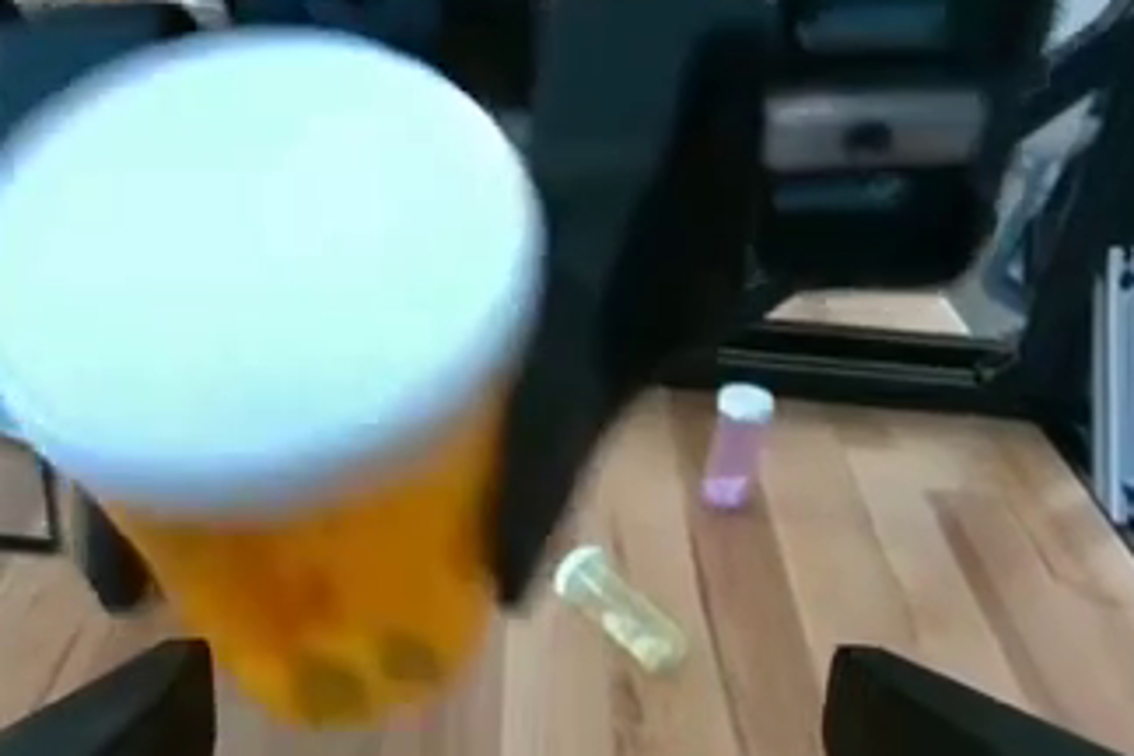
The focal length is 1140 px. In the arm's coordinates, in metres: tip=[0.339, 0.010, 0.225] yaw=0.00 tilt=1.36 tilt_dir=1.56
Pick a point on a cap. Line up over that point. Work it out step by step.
Cap: pixel (253, 253)
Spot straight below the gripper: below the picture
Offset right in the picture: about -0.028 m
Offset up in the picture: about 0.003 m
Picture right, in the arm's axes = (cos(yaw), sin(yaw)) = (cos(0.00), sin(0.00)) = (1.000, 0.000)
Picture up, in the arm's axes = (-sin(yaw), cos(yaw)) = (0.000, 1.000)
Move = offset right * picture right + offset up * picture up = -0.028 * (1.000, 0.000) + 0.003 * (0.000, 1.000) = (-0.028, 0.003) m
Goal = tip + move = (0.339, 0.010) + (-0.028, 0.003) = (0.311, 0.013) m
Length of the move = sqrt((-0.028)^2 + 0.003^2) = 0.028 m
Lined up to begin with (within 0.02 m)? 0.028 >= 0.02, so no
